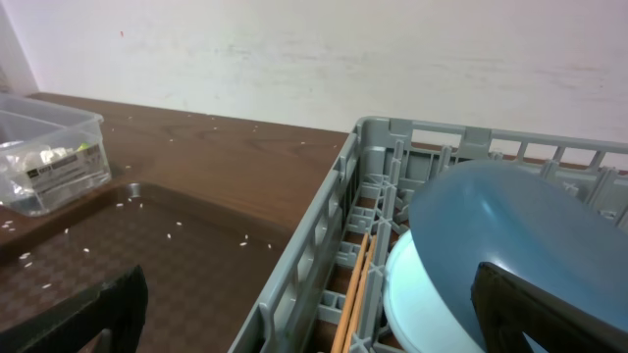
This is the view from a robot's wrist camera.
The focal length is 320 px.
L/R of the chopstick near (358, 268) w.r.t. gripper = right
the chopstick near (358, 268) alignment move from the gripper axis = right: 1.8 inches; down: 5.4 inches
